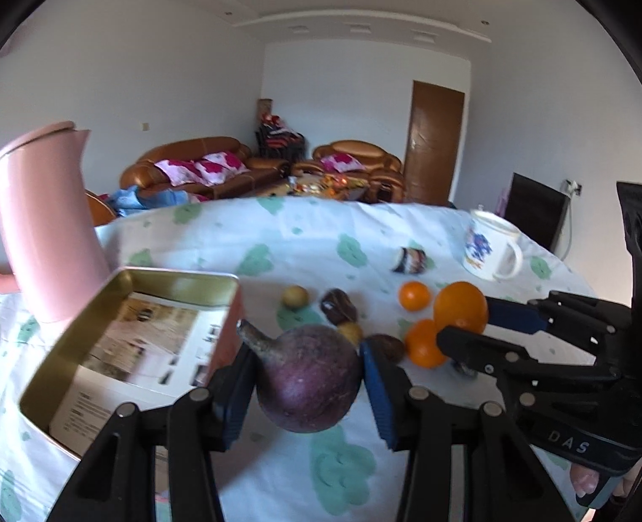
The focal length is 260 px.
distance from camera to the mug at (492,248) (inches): 13
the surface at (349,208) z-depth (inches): 17
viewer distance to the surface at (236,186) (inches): 95
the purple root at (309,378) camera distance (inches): 3
